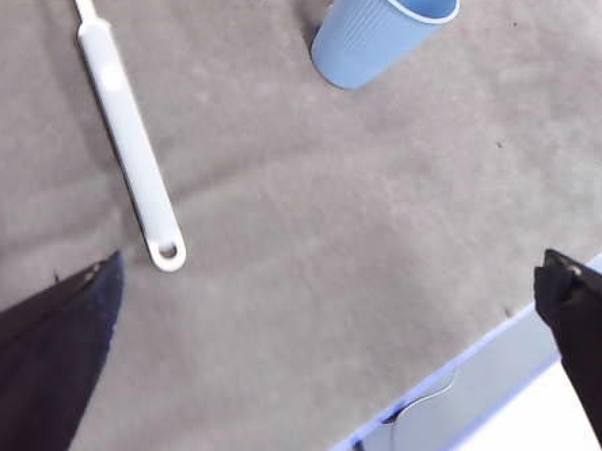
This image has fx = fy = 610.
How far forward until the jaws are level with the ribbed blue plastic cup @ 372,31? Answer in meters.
about 0.314 m

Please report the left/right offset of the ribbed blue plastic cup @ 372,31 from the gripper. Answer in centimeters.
right by 2.8 cm

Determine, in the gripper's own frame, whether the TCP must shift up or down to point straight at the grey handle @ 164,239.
down

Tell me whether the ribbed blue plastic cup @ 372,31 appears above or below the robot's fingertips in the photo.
above

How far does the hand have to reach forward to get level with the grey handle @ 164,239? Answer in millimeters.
about 200 mm

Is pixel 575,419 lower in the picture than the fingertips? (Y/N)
Y

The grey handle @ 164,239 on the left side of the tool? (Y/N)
Y

